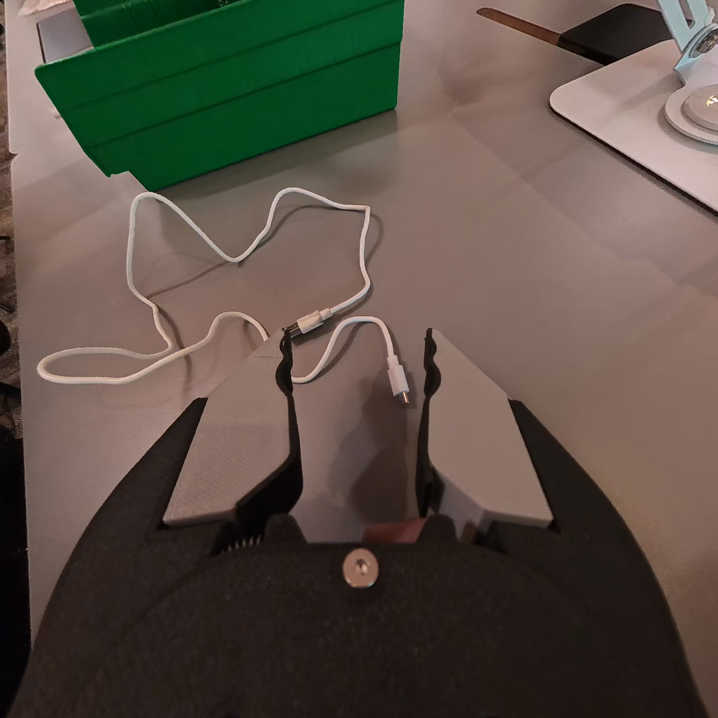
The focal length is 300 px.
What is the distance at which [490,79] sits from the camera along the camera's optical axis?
1.022 feet

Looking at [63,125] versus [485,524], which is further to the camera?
[63,125]

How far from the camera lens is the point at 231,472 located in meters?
0.07

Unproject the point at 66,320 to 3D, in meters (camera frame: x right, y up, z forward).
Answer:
(-0.235, 0.031, 0.245)

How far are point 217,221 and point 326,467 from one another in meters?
0.24

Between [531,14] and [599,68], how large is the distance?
0.14 m

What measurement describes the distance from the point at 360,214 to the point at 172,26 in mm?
174

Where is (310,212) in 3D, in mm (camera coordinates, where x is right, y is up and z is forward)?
(-42, 126, 262)

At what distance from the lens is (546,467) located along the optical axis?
7.1cm

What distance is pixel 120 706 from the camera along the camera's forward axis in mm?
37

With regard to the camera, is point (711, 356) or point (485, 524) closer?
point (485, 524)

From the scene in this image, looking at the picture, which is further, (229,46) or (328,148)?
(328,148)

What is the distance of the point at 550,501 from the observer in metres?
0.06

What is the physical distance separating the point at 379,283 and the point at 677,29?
31.2 centimetres

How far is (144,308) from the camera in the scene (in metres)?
0.24

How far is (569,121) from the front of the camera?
268 millimetres

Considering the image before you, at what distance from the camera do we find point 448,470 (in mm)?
70

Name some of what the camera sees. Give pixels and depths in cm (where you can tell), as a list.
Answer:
- grey table (507, 271): 21.0 cm
- white usb cable (248, 251)
